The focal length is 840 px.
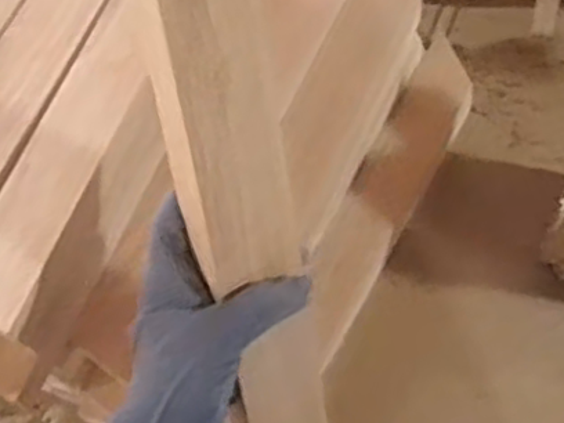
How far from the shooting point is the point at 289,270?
45.5cm

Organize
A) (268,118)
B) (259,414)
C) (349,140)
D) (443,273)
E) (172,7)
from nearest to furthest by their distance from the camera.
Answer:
(172,7) → (268,118) → (259,414) → (349,140) → (443,273)

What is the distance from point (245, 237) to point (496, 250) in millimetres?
399

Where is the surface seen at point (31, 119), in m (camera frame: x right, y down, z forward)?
(-0.157, -0.058, 0.524)

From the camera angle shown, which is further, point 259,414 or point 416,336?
point 416,336

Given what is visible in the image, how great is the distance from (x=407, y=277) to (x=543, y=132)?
206mm

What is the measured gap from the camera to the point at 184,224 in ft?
1.45

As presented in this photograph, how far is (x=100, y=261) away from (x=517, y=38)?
1.709ft

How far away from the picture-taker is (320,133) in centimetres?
66.8

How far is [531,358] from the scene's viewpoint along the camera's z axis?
0.73 metres

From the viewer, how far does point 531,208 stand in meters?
0.77

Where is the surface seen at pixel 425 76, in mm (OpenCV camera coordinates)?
(136, -128, 787)

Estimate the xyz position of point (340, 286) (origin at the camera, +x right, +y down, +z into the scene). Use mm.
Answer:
(49, 62, 711)

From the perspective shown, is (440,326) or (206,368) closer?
(206,368)

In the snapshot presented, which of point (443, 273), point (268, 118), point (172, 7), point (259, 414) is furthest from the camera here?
point (443, 273)

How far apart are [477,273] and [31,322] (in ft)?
1.40

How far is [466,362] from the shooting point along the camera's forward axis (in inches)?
28.89

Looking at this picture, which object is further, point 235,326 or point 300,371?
point 300,371

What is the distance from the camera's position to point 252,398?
466mm

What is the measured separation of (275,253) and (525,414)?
1.217ft

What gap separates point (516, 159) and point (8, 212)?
502mm

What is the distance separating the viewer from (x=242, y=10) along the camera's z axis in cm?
39.4

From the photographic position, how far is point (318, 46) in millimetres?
665
